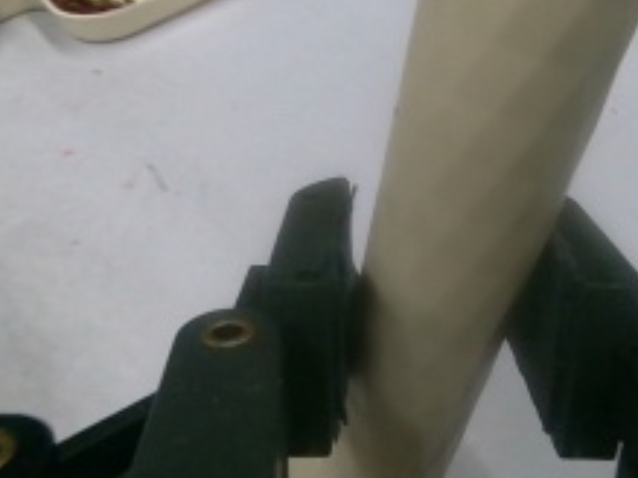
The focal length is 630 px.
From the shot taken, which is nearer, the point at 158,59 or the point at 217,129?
the point at 217,129

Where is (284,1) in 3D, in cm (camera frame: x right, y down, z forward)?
(-2.1, -14.5, 38.5)

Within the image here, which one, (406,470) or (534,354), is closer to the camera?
(534,354)

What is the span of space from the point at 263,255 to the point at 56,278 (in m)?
0.088

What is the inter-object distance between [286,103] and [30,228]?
5.28 inches

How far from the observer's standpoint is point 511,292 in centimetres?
8.4

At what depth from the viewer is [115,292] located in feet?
0.881

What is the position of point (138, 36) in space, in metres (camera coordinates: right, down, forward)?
(-0.105, -0.119, 0.378)

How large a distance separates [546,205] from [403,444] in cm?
4.7

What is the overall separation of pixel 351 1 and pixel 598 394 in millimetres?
342

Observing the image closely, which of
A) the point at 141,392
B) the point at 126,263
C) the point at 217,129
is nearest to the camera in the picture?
the point at 141,392

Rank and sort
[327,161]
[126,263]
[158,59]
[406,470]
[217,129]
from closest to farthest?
[406,470]
[126,263]
[327,161]
[217,129]
[158,59]

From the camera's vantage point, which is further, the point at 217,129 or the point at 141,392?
the point at 217,129

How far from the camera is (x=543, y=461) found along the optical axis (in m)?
0.203

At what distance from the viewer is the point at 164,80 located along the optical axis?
35.0cm

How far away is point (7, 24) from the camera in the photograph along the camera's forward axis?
1.318 feet

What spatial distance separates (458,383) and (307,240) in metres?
0.031

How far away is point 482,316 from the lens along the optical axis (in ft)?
0.279

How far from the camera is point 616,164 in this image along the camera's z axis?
0.902 feet

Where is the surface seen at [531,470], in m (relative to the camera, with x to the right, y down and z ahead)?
(0.069, 0.075, 0.202)

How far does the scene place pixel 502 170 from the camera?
7.0 centimetres

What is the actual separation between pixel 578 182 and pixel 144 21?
10.27 inches

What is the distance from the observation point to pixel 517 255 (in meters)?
0.079
